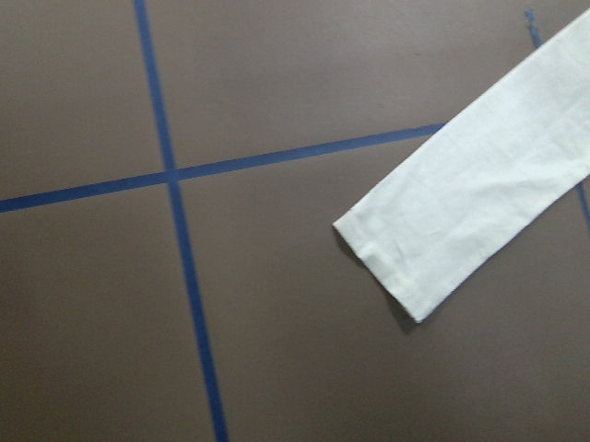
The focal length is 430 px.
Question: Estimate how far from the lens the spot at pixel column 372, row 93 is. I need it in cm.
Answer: Approximately 41.3 centimeters

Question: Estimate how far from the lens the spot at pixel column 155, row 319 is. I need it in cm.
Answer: Approximately 34.5 centimeters

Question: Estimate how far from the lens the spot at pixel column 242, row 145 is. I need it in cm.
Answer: Approximately 38.0 centimeters

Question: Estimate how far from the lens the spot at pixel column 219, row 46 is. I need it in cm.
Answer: Approximately 39.0 centimeters

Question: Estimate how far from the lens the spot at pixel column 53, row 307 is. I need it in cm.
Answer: Approximately 33.1 centimeters

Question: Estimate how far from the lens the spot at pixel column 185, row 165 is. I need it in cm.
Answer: Approximately 36.8 centimeters

